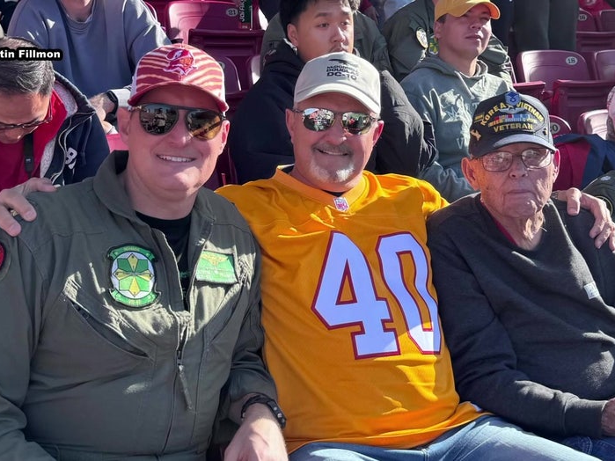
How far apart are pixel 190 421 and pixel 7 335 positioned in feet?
1.78

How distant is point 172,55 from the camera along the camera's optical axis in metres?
2.46

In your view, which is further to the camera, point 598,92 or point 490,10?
point 598,92

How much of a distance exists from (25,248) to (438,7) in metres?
2.91

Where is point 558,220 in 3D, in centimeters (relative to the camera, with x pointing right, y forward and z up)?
(86, 296, 3)

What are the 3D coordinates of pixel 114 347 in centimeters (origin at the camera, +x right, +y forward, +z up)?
(-51, 227, -31)

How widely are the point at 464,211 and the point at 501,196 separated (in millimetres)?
138

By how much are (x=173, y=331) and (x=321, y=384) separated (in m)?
0.52

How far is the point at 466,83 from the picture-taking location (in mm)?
4289

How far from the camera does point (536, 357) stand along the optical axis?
2789 mm

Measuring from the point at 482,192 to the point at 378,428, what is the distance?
3.04 ft

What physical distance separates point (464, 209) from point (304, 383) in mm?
843

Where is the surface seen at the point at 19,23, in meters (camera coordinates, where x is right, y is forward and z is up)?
(-1.52, 4.54, 1.09)

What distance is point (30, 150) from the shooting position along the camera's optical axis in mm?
3093

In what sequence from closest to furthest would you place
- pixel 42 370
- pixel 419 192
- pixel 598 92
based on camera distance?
pixel 42 370 → pixel 419 192 → pixel 598 92

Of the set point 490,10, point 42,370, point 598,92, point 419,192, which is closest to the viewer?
point 42,370

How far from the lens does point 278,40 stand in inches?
191

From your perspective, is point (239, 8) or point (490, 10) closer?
point (490, 10)

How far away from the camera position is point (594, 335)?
2.81 m

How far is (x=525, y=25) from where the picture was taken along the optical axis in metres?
7.45

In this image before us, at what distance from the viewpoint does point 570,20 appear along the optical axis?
7.69m

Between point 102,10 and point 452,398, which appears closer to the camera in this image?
point 452,398

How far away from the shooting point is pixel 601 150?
4141 millimetres
